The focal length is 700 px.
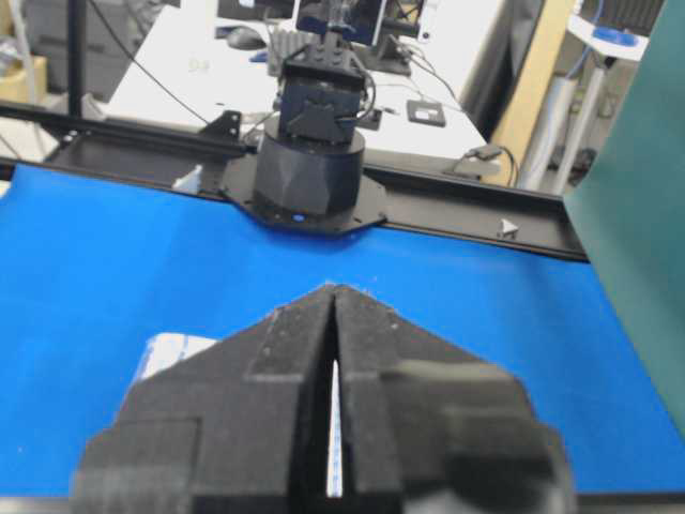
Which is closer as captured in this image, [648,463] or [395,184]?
[648,463]

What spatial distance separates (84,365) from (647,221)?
1.771ft

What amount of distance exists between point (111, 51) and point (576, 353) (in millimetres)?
2632

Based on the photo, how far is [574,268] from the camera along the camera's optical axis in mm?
869

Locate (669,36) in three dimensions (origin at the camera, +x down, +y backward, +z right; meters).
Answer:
(-0.219, -0.660, 0.315)

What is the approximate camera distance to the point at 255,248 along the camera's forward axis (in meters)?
0.773

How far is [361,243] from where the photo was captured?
2.713ft

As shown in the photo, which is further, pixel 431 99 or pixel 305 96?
pixel 431 99

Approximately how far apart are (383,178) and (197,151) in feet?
0.891

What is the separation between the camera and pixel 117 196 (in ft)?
2.700

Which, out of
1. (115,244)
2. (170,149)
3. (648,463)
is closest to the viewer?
(648,463)

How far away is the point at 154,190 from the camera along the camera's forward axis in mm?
859

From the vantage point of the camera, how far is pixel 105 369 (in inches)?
22.03

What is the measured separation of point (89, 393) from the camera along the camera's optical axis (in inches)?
21.00

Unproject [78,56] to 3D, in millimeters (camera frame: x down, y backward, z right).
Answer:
(-304, -1003, -375)

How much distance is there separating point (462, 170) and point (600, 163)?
1.264ft

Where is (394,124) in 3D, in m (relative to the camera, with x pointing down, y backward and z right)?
(-0.259, -1.265, 0.102)

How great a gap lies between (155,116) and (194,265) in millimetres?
461

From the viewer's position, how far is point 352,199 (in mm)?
857

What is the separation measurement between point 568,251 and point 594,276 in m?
0.056

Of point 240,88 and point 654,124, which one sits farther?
point 240,88

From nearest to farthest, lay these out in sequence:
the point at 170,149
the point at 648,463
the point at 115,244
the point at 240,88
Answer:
the point at 648,463 < the point at 115,244 < the point at 170,149 < the point at 240,88

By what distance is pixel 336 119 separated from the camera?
0.770 meters
